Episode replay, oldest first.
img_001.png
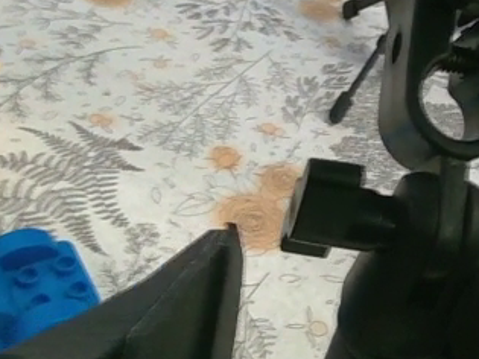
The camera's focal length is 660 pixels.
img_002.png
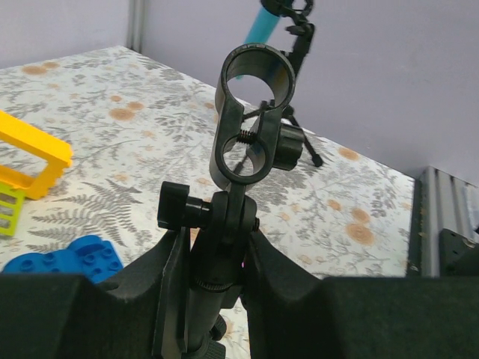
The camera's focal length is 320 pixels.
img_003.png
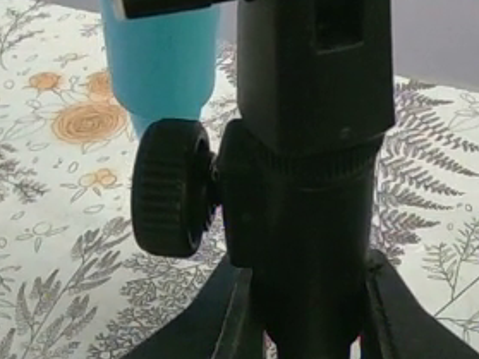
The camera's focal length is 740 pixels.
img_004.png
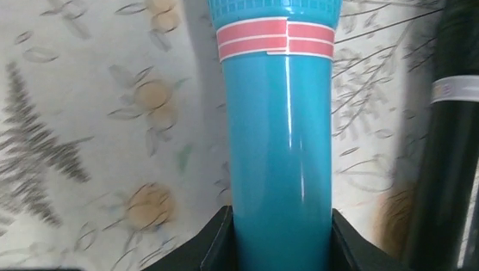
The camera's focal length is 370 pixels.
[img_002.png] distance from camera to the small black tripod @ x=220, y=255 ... 12.0 cm
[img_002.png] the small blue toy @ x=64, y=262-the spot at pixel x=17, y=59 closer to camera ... The small blue toy @ x=64, y=262
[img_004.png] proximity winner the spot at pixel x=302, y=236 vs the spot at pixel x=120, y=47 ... The spot at pixel x=302, y=236
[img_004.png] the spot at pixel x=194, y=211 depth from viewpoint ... 15.1 cm
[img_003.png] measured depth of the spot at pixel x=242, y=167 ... 10.8 cm
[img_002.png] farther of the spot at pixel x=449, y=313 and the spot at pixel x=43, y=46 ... The spot at pixel x=43, y=46
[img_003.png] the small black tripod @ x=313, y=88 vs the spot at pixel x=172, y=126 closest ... The small black tripod @ x=313, y=88
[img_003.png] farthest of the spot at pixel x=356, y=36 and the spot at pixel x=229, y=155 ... The spot at pixel x=229, y=155
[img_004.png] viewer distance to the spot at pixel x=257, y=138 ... 10.5 cm
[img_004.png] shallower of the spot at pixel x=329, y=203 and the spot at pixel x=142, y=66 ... The spot at pixel x=329, y=203
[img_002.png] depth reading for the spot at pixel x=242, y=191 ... 11.6 cm
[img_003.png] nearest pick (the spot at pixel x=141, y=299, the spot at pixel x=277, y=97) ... The spot at pixel x=277, y=97
